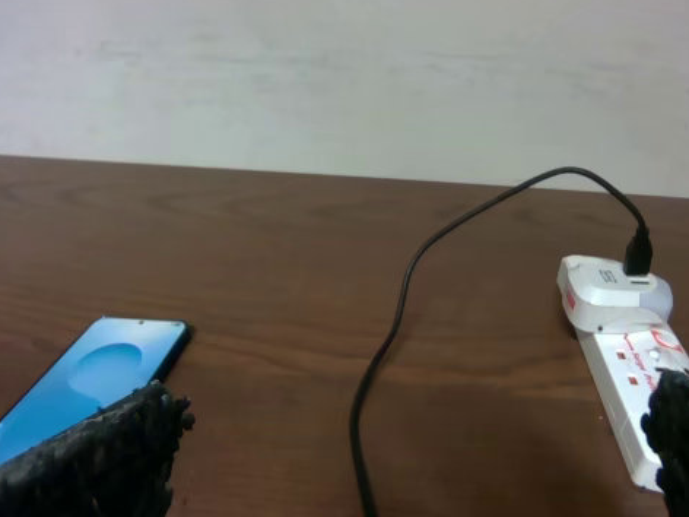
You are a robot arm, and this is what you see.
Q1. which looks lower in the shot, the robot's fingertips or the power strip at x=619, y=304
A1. the robot's fingertips

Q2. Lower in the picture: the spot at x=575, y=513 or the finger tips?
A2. the spot at x=575, y=513

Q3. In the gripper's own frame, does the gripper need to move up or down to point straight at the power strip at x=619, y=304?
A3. down

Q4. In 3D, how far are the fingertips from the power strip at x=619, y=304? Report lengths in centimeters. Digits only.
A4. 26.6

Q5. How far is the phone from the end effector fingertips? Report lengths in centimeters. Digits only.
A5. 29.9

